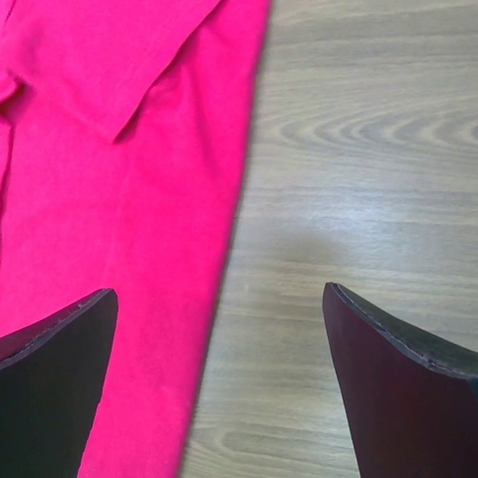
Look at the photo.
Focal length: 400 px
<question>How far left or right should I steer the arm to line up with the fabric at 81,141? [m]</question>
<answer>Left by 0.105 metres</answer>
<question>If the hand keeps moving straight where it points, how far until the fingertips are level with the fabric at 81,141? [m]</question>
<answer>0.161 metres</answer>
